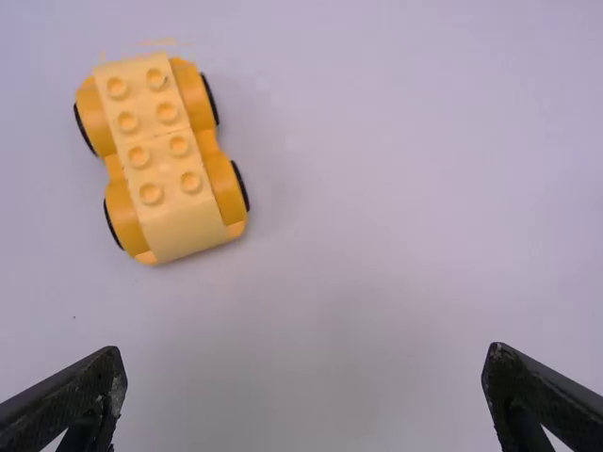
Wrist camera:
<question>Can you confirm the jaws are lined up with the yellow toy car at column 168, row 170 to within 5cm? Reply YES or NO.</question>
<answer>NO</answer>
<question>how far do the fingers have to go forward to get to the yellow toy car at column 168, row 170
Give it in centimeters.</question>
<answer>7.6cm</answer>
